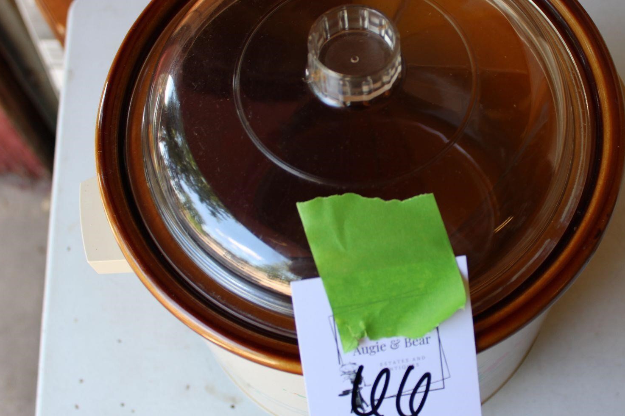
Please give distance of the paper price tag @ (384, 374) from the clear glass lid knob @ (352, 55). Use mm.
approx. 153 mm
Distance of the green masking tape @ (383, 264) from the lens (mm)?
approx. 463 mm
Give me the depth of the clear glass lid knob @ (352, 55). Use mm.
approx. 488 mm
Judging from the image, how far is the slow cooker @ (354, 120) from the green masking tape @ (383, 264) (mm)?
approx. 72 mm
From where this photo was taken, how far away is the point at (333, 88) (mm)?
approx. 477 mm
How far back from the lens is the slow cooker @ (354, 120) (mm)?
approx. 482 mm
